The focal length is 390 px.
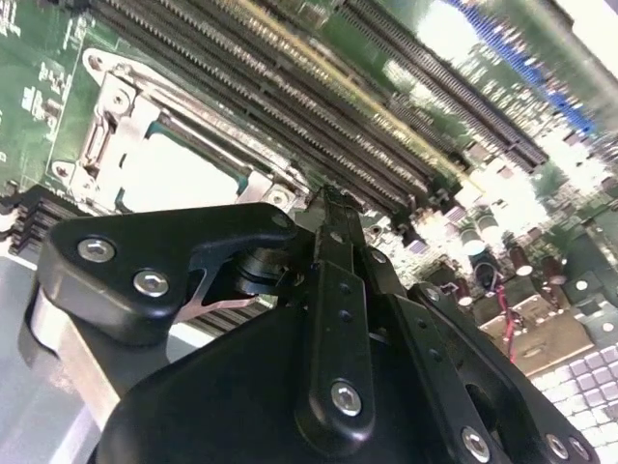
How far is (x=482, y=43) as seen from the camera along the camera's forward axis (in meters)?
0.120

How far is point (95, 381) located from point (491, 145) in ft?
0.456

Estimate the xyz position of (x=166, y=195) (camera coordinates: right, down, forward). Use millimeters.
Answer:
(-59, -14, 160)

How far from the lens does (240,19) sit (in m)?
0.120

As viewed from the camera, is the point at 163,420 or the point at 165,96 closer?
the point at 163,420

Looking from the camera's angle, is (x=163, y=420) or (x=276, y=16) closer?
(x=163, y=420)

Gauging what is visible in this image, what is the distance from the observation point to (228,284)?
105 mm

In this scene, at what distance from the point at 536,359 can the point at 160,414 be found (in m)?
0.166

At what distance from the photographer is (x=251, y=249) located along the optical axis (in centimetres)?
10.4

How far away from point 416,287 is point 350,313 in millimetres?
42

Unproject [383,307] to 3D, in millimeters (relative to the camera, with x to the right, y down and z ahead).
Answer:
(20, 20, 98)

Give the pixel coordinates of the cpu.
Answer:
(179, 178)

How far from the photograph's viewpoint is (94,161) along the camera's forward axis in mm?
156

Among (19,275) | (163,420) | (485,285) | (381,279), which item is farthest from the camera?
(19,275)

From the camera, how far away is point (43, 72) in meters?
0.140

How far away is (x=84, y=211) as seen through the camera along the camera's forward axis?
171 mm

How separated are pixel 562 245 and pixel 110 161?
0.193 meters

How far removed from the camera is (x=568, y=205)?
152mm
